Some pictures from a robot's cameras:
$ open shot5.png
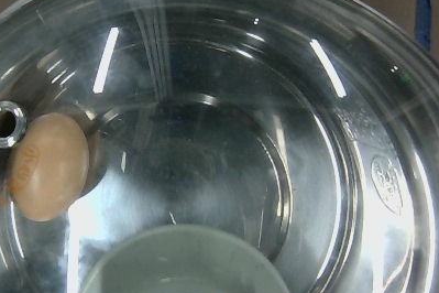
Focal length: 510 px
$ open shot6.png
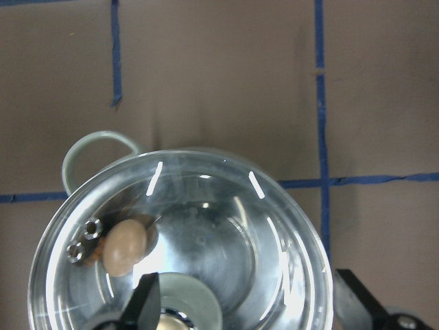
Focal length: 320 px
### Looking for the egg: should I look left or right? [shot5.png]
left

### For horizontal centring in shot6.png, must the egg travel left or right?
right

